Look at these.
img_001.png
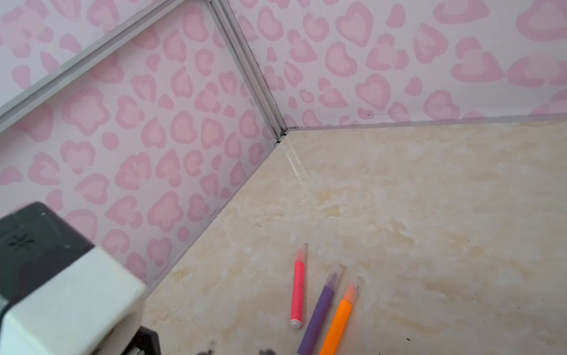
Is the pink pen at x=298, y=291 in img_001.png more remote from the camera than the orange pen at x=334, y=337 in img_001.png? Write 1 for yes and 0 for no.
1
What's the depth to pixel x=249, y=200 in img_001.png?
The depth of pixel x=249, y=200 in img_001.png is 71.6 centimetres.
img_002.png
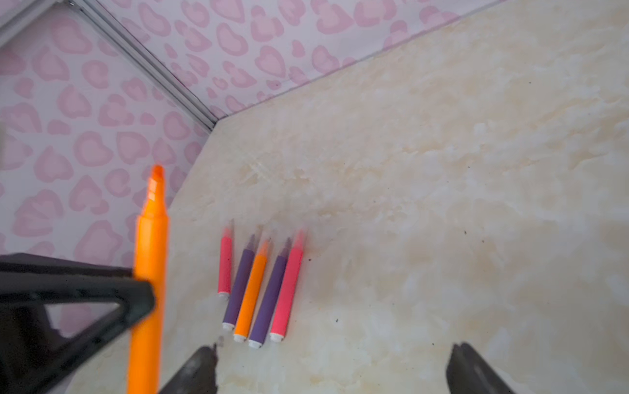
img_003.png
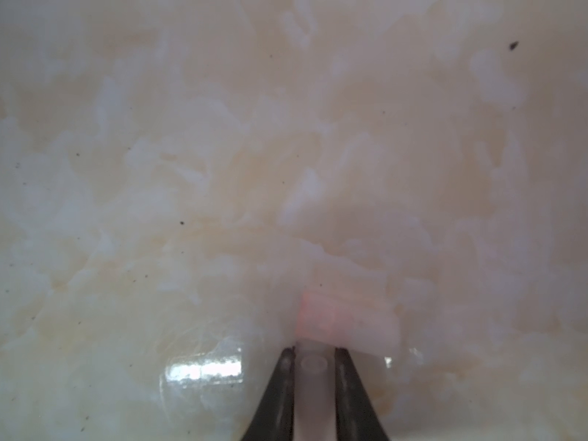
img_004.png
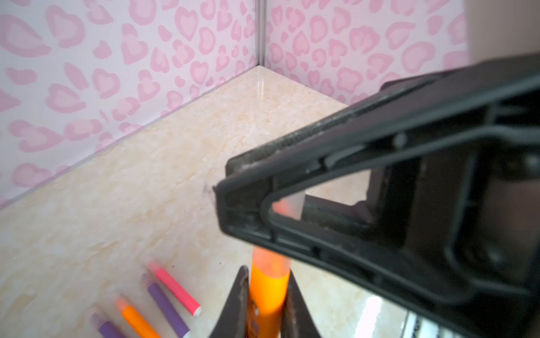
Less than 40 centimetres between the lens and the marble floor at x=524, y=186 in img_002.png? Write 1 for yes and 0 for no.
1
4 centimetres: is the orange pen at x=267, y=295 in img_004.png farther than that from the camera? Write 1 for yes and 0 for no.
1
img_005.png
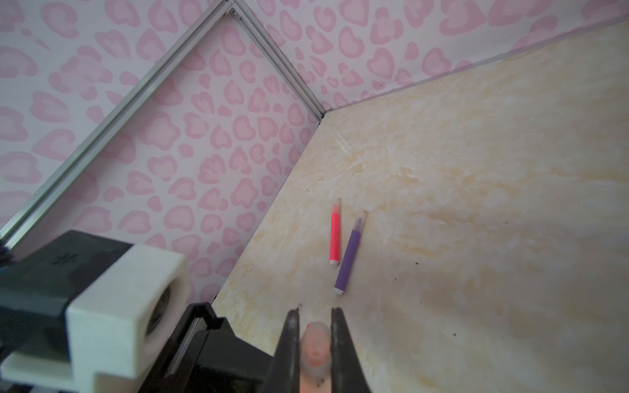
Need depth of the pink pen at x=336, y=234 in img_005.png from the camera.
The pink pen at x=336, y=234 in img_005.png sits 39.7 centimetres from the camera.
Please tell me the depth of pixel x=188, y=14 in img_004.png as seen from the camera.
Along the camera's viewing axis, pixel x=188, y=14 in img_004.png is 52.9 centimetres out.
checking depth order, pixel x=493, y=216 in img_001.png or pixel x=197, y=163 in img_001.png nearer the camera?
Looking at pixel x=493, y=216 in img_001.png and pixel x=197, y=163 in img_001.png, the camera sits closer to pixel x=493, y=216 in img_001.png.
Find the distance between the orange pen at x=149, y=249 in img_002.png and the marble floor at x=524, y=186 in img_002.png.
Straight-line distance, the orange pen at x=149, y=249 in img_002.png to the marble floor at x=524, y=186 in img_002.png: 29.6 centimetres.
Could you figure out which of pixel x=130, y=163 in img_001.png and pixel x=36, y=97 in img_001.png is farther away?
Between pixel x=130, y=163 in img_001.png and pixel x=36, y=97 in img_001.png, the object deeper in the scene is pixel x=130, y=163 in img_001.png.
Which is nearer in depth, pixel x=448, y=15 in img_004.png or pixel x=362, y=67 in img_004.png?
Comparing pixel x=448, y=15 in img_004.png and pixel x=362, y=67 in img_004.png, the smaller distance from the camera belongs to pixel x=448, y=15 in img_004.png.
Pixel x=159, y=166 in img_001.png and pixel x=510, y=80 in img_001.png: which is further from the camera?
When pixel x=159, y=166 in img_001.png and pixel x=510, y=80 in img_001.png are compared by camera distance, the farther is pixel x=159, y=166 in img_001.png.
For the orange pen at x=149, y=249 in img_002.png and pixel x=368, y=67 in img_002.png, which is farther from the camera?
Between the orange pen at x=149, y=249 in img_002.png and pixel x=368, y=67 in img_002.png, the one lying at greater depth is pixel x=368, y=67 in img_002.png.
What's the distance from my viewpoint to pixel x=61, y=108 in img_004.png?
The distance between the lens and pixel x=61, y=108 in img_004.png is 42.2 centimetres.
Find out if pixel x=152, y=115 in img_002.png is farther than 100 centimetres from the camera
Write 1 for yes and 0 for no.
0
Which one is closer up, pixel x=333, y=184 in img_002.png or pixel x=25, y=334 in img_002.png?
Of the two, pixel x=333, y=184 in img_002.png and pixel x=25, y=334 in img_002.png, the one nearest the camera is pixel x=25, y=334 in img_002.png.
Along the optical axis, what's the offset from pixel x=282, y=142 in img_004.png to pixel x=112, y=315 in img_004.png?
From the viewpoint, pixel x=112, y=315 in img_004.png is farther than pixel x=282, y=142 in img_004.png by approximately 23.3 centimetres.
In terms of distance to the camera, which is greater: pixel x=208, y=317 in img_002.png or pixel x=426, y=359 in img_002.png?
Checking pixel x=208, y=317 in img_002.png against pixel x=426, y=359 in img_002.png, the farther from the camera turns out to be pixel x=208, y=317 in img_002.png.
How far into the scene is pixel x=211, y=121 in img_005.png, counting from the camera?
Along the camera's viewing axis, pixel x=211, y=121 in img_005.png is 61.6 centimetres out.
